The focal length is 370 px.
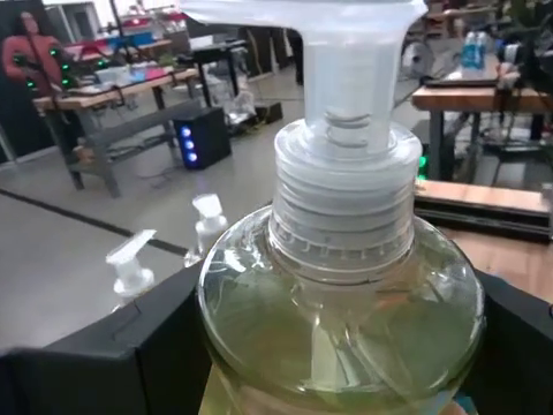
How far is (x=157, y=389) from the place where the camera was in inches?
2.54

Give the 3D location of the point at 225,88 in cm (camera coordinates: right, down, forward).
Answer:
(-60.8, -142.8, 452.9)

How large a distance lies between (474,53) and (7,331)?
9.270 feet

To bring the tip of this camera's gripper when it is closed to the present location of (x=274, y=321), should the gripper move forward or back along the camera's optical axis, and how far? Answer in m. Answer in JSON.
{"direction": "back", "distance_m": 0.039}

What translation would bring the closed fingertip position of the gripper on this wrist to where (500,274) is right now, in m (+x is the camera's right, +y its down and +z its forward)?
(0.314, 0.080, 0.419)

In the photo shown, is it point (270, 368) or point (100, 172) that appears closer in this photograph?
point (270, 368)

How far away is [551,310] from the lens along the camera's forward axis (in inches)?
2.71

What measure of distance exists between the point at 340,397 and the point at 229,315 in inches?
1.00

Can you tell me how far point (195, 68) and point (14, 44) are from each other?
156.4cm

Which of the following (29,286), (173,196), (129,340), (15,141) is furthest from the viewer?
(15,141)

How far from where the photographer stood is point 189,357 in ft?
0.257

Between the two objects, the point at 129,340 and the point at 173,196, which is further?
the point at 173,196

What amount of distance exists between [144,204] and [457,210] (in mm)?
2945

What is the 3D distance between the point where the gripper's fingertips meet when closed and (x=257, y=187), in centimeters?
308.7

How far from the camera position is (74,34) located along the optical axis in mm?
3922

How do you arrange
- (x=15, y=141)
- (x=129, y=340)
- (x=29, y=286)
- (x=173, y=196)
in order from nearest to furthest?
1. (x=129, y=340)
2. (x=29, y=286)
3. (x=173, y=196)
4. (x=15, y=141)

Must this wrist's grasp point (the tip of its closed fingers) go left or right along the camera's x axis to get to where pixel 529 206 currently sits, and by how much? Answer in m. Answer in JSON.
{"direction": "right", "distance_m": 0.451}

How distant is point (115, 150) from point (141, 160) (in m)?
0.464

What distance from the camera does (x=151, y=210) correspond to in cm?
312.5

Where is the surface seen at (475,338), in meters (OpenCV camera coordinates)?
(0.040, 0.026, 0.072)

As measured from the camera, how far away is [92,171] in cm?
362.4

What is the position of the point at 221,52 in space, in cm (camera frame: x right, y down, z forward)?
(-61.0, -174.4, 425.3)

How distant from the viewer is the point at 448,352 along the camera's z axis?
68 millimetres

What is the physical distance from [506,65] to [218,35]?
3645 mm

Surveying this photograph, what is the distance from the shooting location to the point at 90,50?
12.038 feet

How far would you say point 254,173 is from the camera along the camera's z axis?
3.457m

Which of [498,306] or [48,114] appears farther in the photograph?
[48,114]
